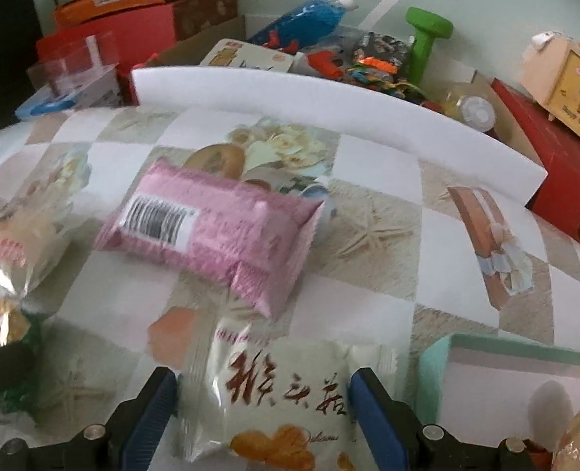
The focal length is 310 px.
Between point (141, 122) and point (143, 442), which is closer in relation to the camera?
point (143, 442)

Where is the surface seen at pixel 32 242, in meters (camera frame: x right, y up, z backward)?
(-0.129, 0.003, -0.115)

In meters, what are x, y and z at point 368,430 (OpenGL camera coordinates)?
(0.028, -0.064, -0.085)

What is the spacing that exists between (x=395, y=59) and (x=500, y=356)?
0.42m

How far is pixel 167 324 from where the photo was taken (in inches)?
5.19

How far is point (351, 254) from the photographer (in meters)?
0.16

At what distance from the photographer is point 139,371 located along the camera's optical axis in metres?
0.12

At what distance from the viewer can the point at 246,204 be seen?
13.2 centimetres

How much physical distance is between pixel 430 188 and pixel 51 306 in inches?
9.88

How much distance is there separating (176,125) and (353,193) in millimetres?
140

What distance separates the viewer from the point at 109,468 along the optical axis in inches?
1.92

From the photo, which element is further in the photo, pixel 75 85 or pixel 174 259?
pixel 75 85

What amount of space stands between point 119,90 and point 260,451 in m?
0.49

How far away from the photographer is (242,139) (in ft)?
0.67

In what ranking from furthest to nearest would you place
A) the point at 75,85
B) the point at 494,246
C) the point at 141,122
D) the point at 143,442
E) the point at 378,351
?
the point at 75,85
the point at 141,122
the point at 494,246
the point at 378,351
the point at 143,442

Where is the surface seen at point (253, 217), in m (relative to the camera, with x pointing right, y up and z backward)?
(-0.015, 0.008, -0.129)

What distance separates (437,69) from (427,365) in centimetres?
50.3

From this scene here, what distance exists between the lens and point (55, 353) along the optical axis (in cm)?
11.3

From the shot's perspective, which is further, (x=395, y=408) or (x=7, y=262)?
(x=7, y=262)

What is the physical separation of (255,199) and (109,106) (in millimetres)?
386

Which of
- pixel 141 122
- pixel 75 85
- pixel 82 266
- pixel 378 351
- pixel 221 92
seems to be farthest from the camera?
pixel 75 85

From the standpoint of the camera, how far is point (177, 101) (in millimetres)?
261

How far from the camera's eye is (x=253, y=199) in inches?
5.27
